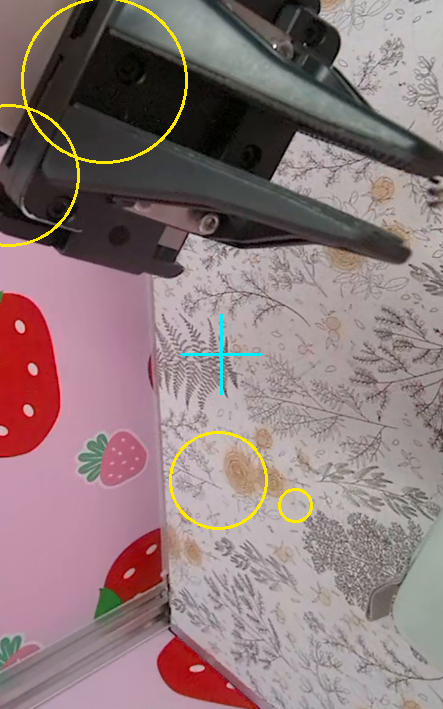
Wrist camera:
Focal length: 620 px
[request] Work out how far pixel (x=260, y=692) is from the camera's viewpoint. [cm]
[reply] 71.3
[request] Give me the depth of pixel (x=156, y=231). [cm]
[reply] 18.9
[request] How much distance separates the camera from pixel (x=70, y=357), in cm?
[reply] 70.8
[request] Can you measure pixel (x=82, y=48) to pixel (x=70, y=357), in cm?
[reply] 58.8
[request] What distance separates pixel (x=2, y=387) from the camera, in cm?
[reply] 66.5
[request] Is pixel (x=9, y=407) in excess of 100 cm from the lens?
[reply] no
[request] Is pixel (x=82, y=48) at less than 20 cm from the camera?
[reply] yes
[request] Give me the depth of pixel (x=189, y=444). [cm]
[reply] 70.1
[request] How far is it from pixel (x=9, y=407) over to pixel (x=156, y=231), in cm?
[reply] 53.4
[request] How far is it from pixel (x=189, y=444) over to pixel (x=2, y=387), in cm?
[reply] 19.5
